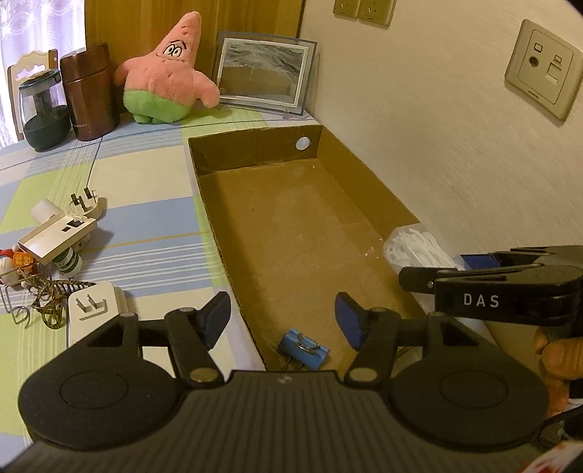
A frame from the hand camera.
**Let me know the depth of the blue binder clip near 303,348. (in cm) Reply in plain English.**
The distance between the lens and the blue binder clip near 303,348 is 21.7 cm.

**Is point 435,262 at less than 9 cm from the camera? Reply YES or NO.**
NO

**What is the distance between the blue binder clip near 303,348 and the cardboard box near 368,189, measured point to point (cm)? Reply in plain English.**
The distance of the blue binder clip near 303,348 from the cardboard box near 368,189 is about 22.7 cm.

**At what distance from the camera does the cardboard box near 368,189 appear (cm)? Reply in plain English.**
The distance from the camera to the cardboard box near 368,189 is 35.0 cm.

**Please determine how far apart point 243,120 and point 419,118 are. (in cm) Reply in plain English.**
Point 243,120 and point 419,118 are 35.0 cm apart.

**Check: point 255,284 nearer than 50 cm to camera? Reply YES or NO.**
YES

